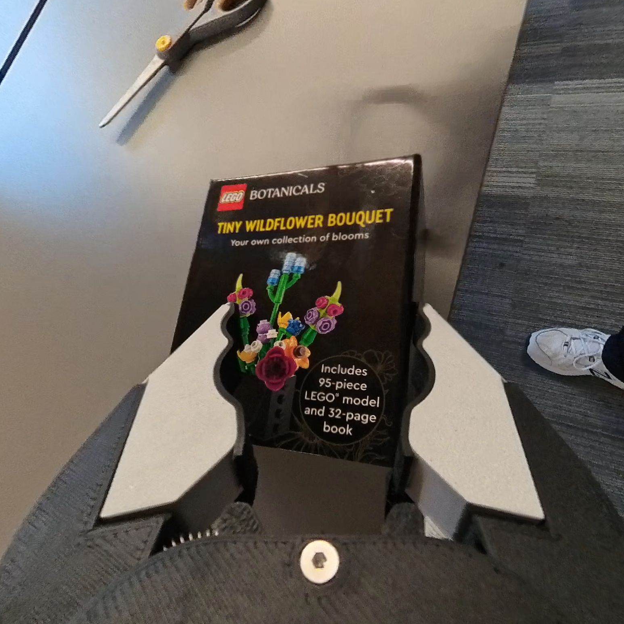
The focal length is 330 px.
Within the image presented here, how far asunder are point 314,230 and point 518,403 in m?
0.107

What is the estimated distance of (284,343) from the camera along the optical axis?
0.141 meters

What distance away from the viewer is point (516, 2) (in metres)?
0.228

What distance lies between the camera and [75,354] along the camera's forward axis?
10.38 inches

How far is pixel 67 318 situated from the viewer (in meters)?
0.280

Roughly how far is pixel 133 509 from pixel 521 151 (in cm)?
124.4

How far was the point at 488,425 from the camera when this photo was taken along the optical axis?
0.073 meters

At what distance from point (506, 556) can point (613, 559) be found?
1.7 cm

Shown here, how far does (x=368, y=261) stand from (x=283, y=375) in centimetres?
6.0

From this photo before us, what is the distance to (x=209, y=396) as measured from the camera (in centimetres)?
8.6

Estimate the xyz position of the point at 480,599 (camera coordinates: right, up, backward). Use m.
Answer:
(0.024, -0.041, -0.042)

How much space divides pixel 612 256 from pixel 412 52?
35.46 inches

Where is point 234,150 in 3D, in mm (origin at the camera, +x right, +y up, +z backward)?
(-60, 127, -276)

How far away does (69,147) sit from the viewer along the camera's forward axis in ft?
1.173

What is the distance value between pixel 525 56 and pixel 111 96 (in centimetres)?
129.2

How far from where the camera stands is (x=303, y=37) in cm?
29.1

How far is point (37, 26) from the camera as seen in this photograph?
47.0 cm

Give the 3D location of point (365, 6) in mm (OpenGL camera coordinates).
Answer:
(44, 240, -277)
